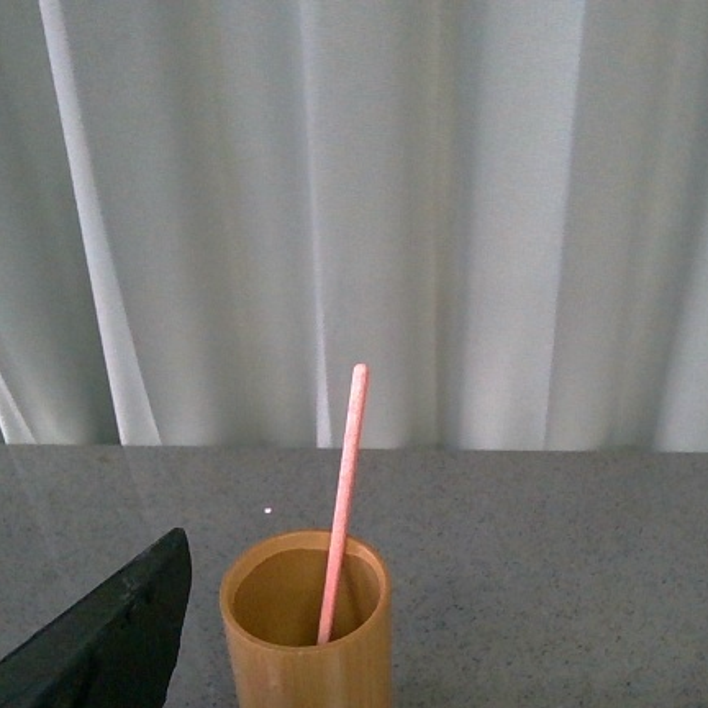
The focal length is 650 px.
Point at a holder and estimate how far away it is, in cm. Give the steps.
Pixel: (307, 672)
Edges: (231, 660), (388, 657)
Apparent span = √((388 - 231)² + (660 - 657)²) = 157 px
Actual span ≈ 7.4 cm
Distance from the camera = focal length · actual span / apparent span = 650 · 7.4 / 157 = 30.6 cm
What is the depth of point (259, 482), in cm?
60.9
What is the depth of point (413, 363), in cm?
62.1
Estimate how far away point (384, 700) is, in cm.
33.2
